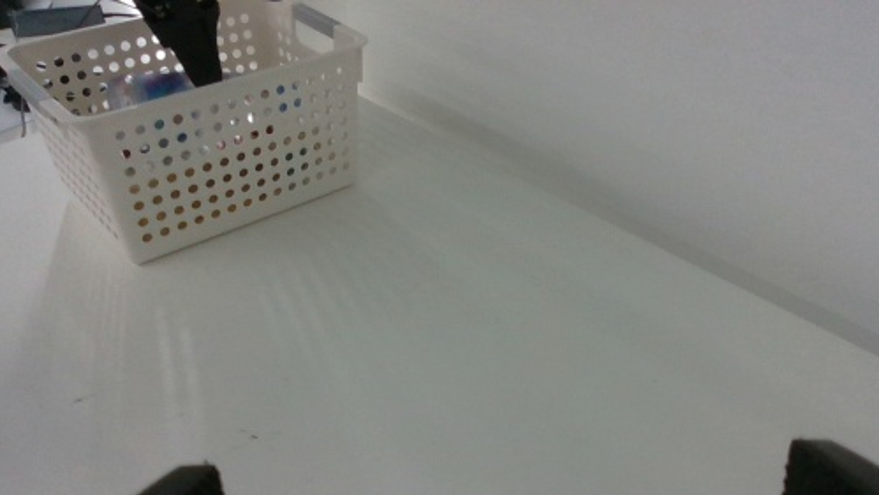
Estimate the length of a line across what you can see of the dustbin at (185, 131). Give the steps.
True size ≈ 26.3 cm
Edge pixels: (53, 158), (357, 97)
Size in pixels = √((357 − 53)² + (158 − 97)²) = 310 px
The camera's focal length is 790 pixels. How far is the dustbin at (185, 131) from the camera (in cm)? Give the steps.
Depth = focal length × true size / size in pixels = 790 × 26.3 / 310 = 67.0 cm
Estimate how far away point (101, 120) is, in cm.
58.0
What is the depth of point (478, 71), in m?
0.859
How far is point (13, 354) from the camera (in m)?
0.575
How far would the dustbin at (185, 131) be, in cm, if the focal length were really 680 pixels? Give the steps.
Depth = focal length × true size / size in pixels = 680 × 26.3 / 310 = 57.7 cm
